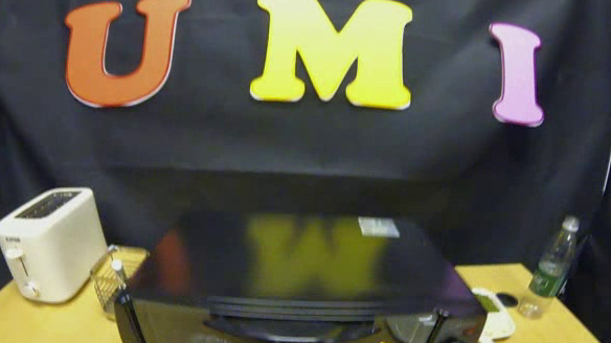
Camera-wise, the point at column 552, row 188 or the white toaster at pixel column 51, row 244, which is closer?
The white toaster at pixel column 51, row 244 is closer to the camera.
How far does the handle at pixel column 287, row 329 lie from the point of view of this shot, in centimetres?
Approximately 21.3 cm.
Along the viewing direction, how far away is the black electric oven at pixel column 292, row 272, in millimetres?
Around 278 mm.
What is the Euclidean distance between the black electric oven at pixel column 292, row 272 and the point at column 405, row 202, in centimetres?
Approximately 49.2 cm.
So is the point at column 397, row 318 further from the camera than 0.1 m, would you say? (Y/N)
Y
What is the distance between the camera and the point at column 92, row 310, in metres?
About 0.398 m from the camera.
